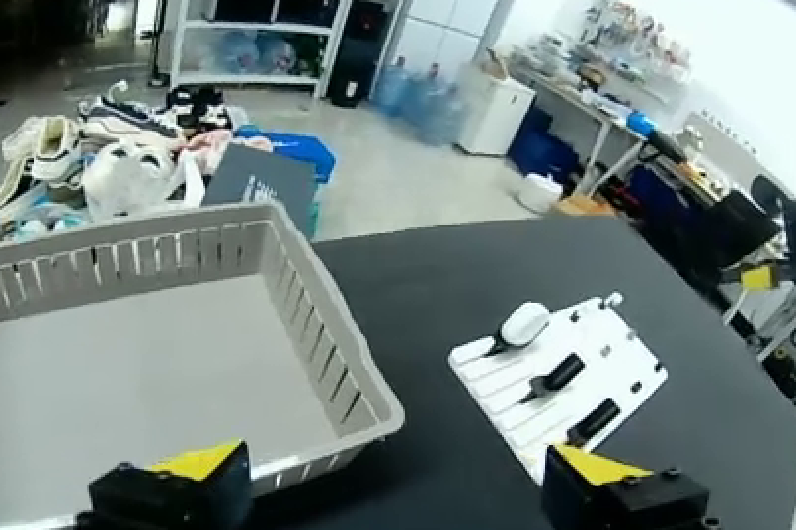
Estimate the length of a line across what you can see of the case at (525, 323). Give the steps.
Actual size ≈ 5.4 cm
Opposite edges: (505, 344), (544, 305)
Apparent size = √((544 - 505)² + (344 - 305)²) = 55 px
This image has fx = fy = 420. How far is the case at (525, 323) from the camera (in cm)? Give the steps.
Depth = focal length × actual size / apparent size = 420 × 5.4 / 55 = 41.2 cm
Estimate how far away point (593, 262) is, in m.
0.65
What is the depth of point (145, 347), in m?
0.30
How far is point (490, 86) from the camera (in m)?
2.58
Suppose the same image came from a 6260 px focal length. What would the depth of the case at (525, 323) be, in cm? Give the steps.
Depth = focal length × actual size / apparent size = 6260 × 5.4 / 55 = 614.6 cm
